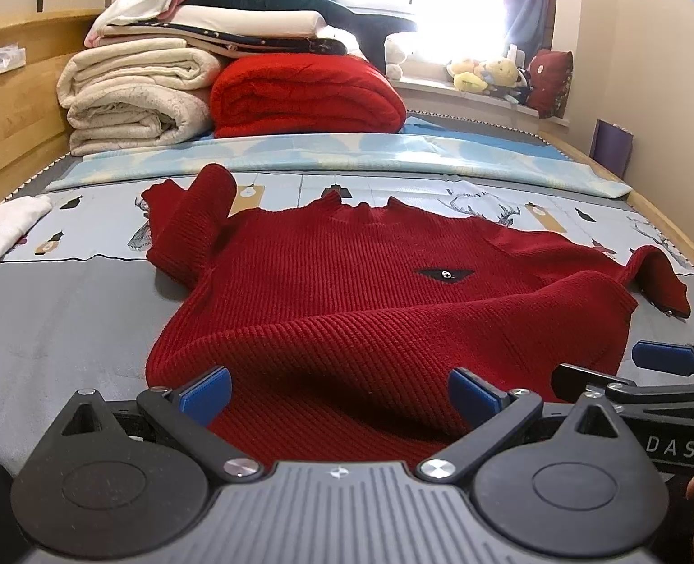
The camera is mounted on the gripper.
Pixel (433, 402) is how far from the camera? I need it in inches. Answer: Pixel (433, 402) sits about 9.0 in away.
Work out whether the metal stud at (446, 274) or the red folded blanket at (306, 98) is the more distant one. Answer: The red folded blanket is further away.
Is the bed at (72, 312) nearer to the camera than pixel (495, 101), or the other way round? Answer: The bed at (72, 312) is the nearer one.
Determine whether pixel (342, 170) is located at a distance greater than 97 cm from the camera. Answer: no
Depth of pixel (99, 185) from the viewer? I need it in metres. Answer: The depth is 0.651 m.
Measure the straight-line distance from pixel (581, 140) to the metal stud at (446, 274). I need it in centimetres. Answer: About 155.0 cm, straight-line.
